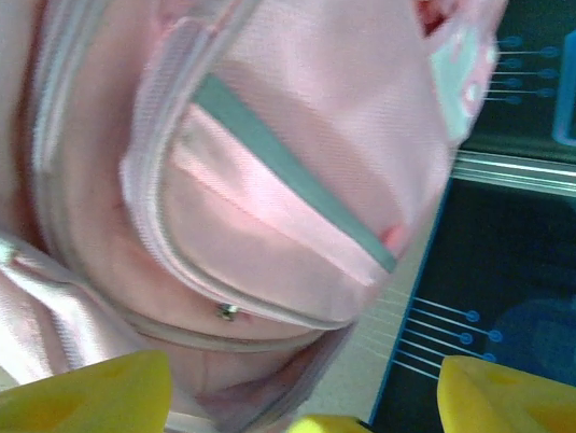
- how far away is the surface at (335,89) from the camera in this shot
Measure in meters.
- 0.160 m
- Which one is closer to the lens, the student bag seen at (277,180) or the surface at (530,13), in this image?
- The student bag seen at (277,180)
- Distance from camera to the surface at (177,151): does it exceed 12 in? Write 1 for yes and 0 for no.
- 0
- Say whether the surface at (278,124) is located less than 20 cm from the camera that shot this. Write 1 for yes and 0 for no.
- 1
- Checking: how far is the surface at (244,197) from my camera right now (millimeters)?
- 156 mm
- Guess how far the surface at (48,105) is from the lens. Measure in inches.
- 4.6 in
